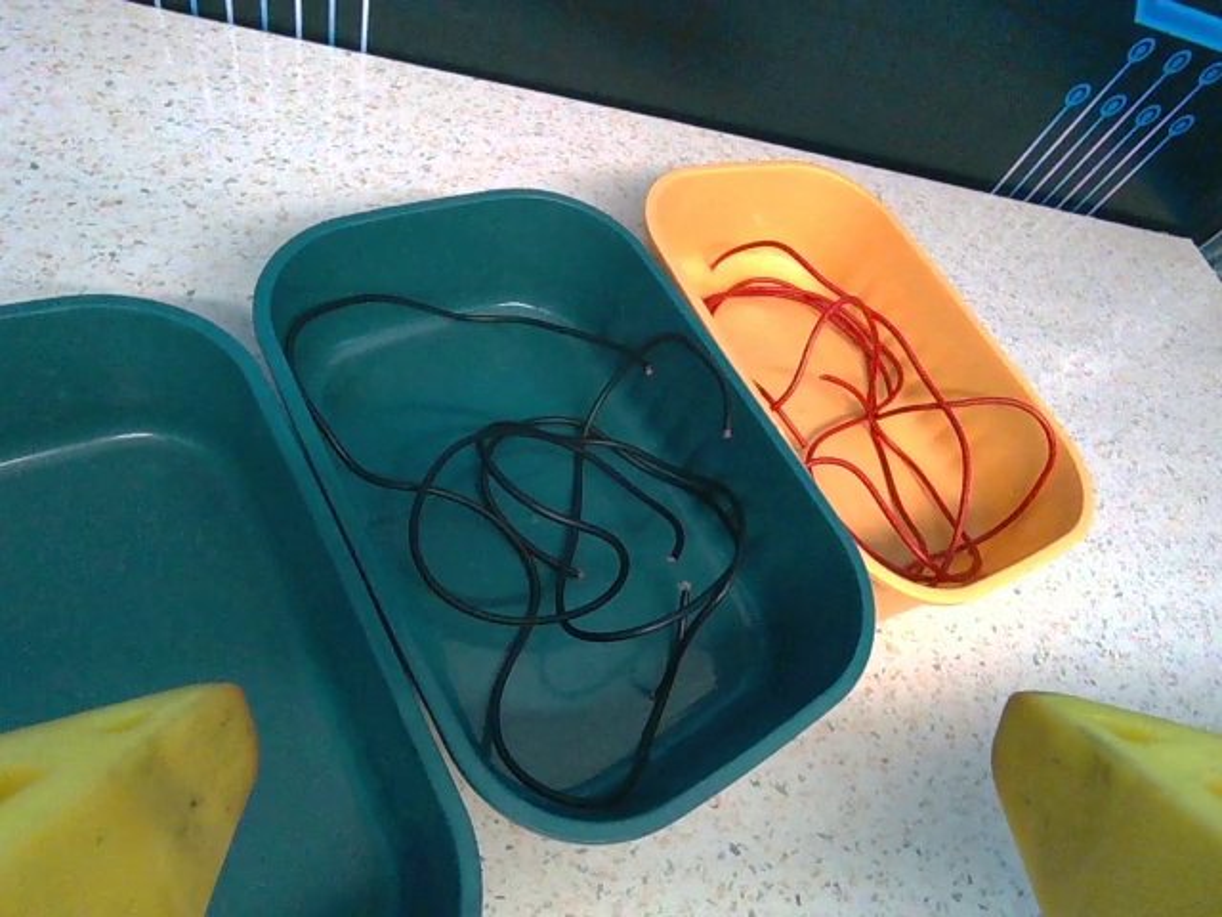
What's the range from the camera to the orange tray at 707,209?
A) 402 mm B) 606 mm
A
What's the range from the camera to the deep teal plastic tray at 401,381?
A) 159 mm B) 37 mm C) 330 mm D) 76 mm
C
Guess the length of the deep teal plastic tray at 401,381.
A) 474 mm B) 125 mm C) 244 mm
C
